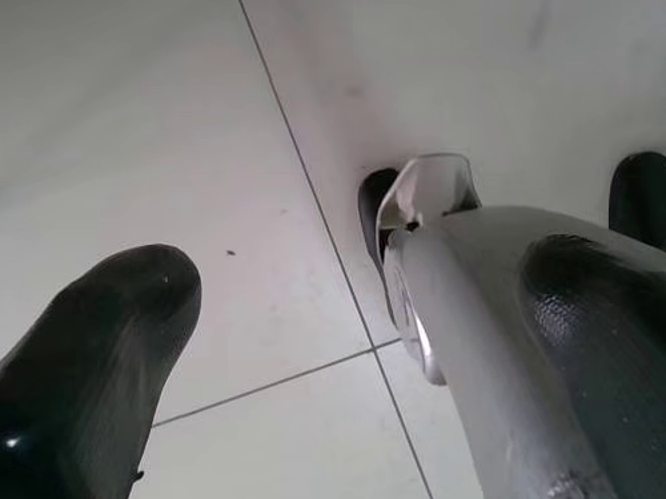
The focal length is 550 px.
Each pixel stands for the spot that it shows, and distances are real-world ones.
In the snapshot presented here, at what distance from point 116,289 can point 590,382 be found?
7.1 cm

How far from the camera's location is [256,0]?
59.2 centimetres

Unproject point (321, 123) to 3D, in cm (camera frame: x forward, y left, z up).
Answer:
(61.0, 1.3, 14.3)

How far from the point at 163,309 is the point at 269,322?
571 mm

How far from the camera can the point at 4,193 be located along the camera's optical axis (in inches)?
25.61

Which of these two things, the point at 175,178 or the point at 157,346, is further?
the point at 175,178

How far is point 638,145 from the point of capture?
60.5 centimetres

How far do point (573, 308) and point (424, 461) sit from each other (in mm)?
635

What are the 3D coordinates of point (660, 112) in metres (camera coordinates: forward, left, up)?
(0.598, -0.357, 0.150)

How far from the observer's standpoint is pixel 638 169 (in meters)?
0.593

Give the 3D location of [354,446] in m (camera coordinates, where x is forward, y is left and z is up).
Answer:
(0.666, -0.026, -0.238)

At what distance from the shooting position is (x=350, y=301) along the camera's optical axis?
2.098ft

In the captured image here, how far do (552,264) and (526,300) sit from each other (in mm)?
11

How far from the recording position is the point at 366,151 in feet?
2.009

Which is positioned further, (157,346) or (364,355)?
(364,355)

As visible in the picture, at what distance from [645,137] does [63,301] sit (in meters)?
0.665

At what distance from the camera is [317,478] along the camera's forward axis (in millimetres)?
674

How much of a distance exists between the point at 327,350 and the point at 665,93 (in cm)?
47.3

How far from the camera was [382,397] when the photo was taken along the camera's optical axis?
0.654m

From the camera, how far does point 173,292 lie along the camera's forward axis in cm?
8.9
